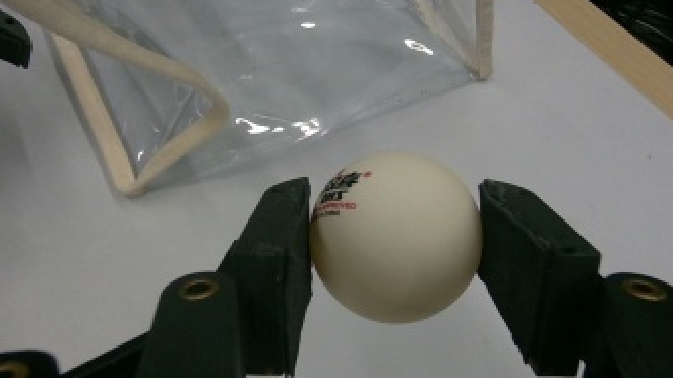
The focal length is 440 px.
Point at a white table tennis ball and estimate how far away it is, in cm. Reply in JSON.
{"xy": [397, 228], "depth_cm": 8.1}
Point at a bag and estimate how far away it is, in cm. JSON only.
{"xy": [234, 47], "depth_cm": 29.7}
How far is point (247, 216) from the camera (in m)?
0.227
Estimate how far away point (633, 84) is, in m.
0.375
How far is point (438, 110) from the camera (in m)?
0.293
